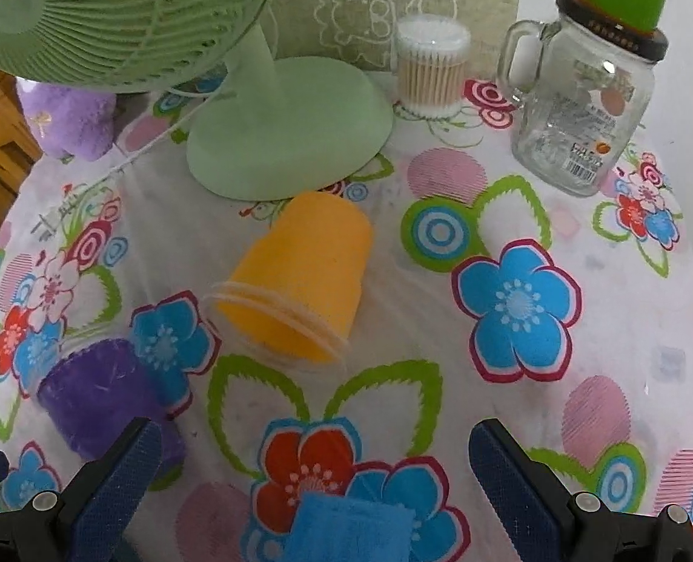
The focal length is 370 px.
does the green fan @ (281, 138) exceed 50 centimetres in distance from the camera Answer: No.
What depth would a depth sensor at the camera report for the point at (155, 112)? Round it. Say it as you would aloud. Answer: Thirty-four centimetres.
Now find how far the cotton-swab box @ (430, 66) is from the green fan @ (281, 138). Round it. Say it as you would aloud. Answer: Twelve centimetres.
